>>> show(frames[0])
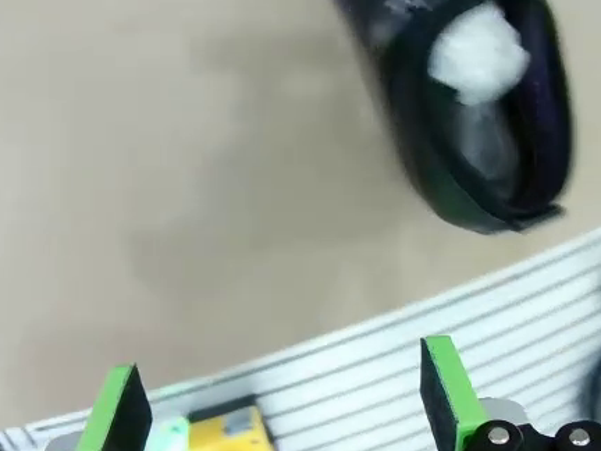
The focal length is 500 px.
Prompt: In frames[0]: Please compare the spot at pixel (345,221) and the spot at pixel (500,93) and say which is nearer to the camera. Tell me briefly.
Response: Looks like the spot at pixel (500,93).

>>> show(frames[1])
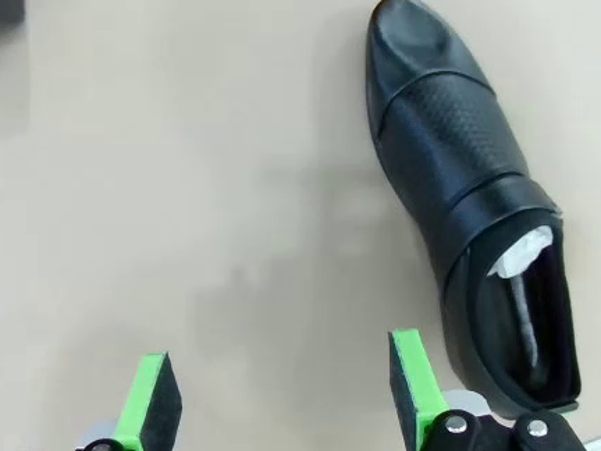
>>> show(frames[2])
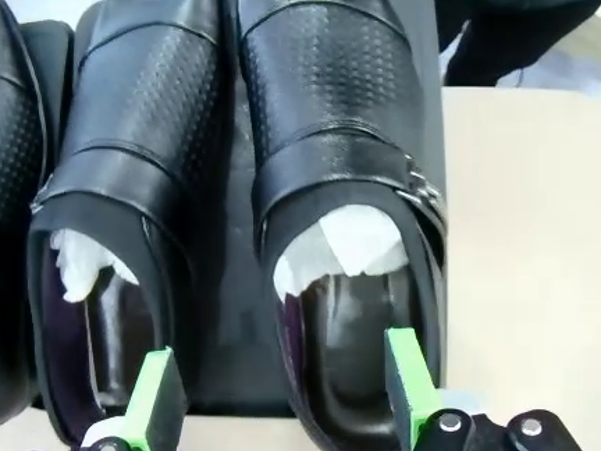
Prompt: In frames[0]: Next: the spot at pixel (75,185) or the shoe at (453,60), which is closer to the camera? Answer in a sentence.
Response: The shoe at (453,60) is closest.

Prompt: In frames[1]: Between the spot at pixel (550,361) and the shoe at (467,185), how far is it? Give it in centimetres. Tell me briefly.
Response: Estimated: 11.2 cm.

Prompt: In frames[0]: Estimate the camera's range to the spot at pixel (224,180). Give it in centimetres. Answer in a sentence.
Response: I'd estimate 28.7 cm.

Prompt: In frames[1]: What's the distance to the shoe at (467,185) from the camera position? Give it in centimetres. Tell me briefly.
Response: Maybe 26.2 cm.

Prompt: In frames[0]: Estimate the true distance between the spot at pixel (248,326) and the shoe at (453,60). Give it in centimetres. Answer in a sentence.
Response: The distance is about 20.0 cm.

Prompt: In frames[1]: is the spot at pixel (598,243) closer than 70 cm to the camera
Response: Yes

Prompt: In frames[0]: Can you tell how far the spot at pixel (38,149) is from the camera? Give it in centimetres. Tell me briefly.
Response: Estimated at 26.8 cm.

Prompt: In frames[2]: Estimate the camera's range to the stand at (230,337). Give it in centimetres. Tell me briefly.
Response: Approximately 27.8 cm.

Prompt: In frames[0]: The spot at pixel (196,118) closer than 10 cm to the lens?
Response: No

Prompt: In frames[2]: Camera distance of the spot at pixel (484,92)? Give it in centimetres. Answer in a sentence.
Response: It's roughly 36.4 cm from the lens.

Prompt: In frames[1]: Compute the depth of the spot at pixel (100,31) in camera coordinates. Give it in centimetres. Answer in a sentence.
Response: The depth is 31.3 cm.

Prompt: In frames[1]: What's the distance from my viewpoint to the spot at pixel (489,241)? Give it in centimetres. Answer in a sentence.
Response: It's about 24.7 cm away.

